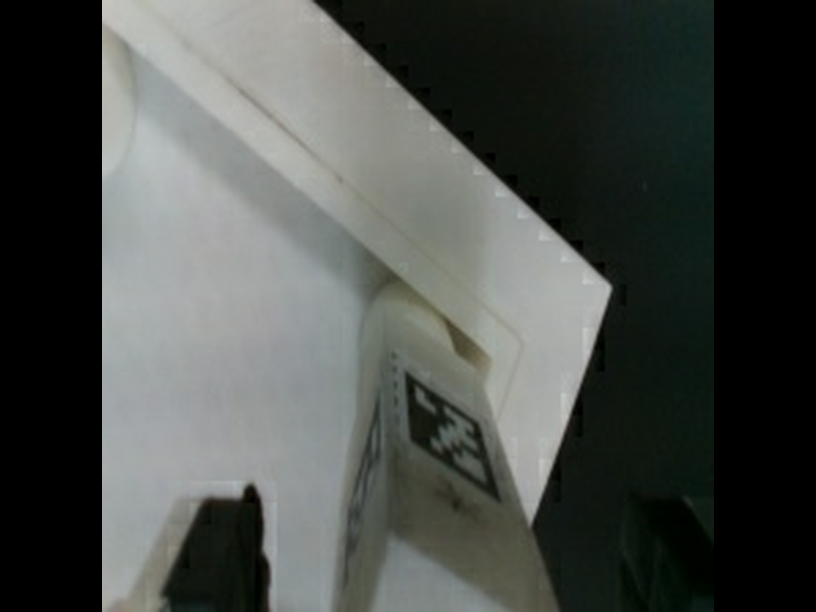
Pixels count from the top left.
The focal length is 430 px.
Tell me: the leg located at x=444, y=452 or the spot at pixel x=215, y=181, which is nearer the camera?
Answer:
the leg located at x=444, y=452
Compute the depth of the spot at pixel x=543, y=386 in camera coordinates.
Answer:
around 13.4 centimeters
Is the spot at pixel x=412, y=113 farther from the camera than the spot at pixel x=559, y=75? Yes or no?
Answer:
no
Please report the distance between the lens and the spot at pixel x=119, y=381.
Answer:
around 15.0 centimeters
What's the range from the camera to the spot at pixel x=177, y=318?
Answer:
around 14.8 centimeters
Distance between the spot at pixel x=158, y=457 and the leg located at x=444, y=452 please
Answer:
around 12.0 centimeters
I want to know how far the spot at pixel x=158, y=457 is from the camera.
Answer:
around 15.5 centimeters
